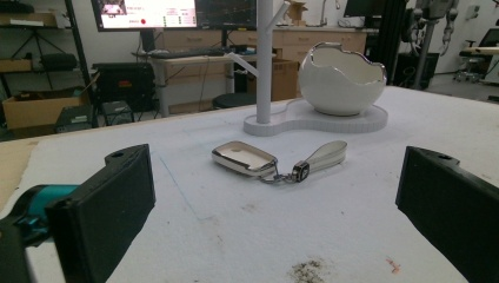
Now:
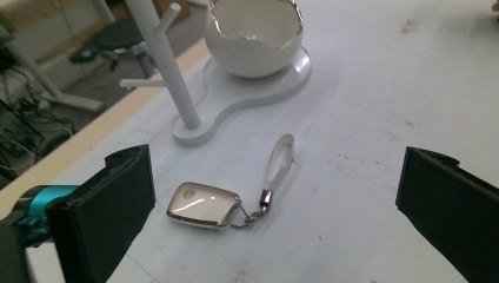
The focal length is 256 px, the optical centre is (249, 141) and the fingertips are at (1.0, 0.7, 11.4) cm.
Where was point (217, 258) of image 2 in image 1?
[234, 191]
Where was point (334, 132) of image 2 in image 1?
[392, 160]
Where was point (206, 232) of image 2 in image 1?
[235, 176]
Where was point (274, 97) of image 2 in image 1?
[341, 126]
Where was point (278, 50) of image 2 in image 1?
[357, 84]
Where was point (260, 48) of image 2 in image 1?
[342, 80]
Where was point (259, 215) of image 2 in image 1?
[288, 178]
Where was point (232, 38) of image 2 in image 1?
[321, 66]
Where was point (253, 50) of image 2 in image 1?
[336, 81]
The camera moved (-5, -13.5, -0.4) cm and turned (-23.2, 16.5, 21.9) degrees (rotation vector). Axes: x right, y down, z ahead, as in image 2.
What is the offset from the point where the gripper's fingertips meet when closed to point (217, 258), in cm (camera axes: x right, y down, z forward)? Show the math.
In image 1: (234, 191)
Lens distortion: small
Without the rotation = (234, 191) rotated by (23.2, -16.5, -21.9) degrees = (158, 105)
Disparity in y = 105 - 258 = -153 px
Pixels from centre = 105 - 141 = -36 px
Depth = (focal length * move down - pixels from centre * move ahead) / disparity = (256 * (-13.5) - (-36) * (-0.4)) / (-153) = (-3456 - 14.4) / (-153) = -3470.4 / (-153) = 22.7 cm
Right of the camera = (x - centre x) * depth / focal length = (217 - 249) * 22.7 / 256 = -2.8 cm
Down from the camera = (y - centre y) * depth / focal length = (258 - 141) * 22.7 / 256 = 10.4 cm
Offset = (right, down, depth) - fingertips = (-2.8, 10.4, 22.7) - (1.0, 0.7, 11.4) = (-3.8, 9.7, 11.3) cm
Between the fingers? no
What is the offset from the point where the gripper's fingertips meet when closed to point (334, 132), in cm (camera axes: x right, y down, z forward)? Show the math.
In image 1: (392, 160)
Lens distortion: small
Without the rotation = (392, 160) rotated by (23.2, -16.5, -21.9) degrees = (293, 17)
Disparity in y = 17 - 132 = -115 px
Pixels from centre = 17 - 141 = -124 px
Depth = (focal length * move down - pixels from centre * move ahead) / disparity = (256 * (-13.5) - (-124) * (-0.4)) / (-115) = (-3456 - 49.6) / (-115) = -3505.6 / (-115) = 30.5 cm
Right of the camera = (x - centre x) * depth / focal length = (334 - 249) * 30.5 / 256 = 10.1 cm
Down from the camera = (y - centre y) * depth / focal length = (132 - 141) * 30.5 / 256 = -1.1 cm
Offset = (right, down, depth) - fingertips = (10.1, -1.1, 30.5) - (1.0, 0.7, 11.4) = (9.1, -1.8, 19.1) cm
Between the fingers? no
